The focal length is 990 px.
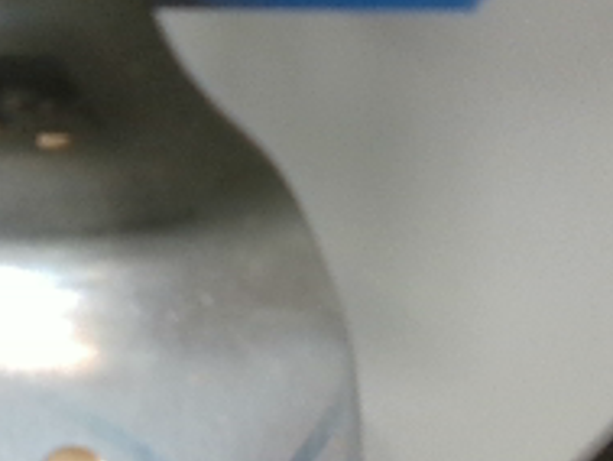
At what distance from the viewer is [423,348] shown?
19.3 centimetres

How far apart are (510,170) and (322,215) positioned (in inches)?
1.35

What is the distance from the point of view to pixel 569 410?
0.687ft

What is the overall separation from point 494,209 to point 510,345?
0.106ft

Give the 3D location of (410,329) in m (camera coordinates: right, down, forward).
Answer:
(0.020, 0.019, 0.190)

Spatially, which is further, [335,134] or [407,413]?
[407,413]

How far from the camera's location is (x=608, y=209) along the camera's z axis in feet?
0.61

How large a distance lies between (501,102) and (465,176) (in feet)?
0.05

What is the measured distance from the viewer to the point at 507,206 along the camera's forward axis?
18.0cm

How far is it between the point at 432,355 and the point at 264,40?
7.2 centimetres

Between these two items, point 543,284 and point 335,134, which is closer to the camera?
point 335,134

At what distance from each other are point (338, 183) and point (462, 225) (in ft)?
0.08

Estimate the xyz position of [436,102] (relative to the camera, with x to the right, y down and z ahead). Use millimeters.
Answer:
(22, -22, 169)

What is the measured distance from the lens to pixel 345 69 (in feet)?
0.54

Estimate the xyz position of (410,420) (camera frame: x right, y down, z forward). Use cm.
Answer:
(2.1, 3.8, 20.2)

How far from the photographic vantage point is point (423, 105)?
0.17m

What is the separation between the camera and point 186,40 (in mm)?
157

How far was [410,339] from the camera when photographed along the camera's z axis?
0.19m

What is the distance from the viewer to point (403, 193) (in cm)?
17.4
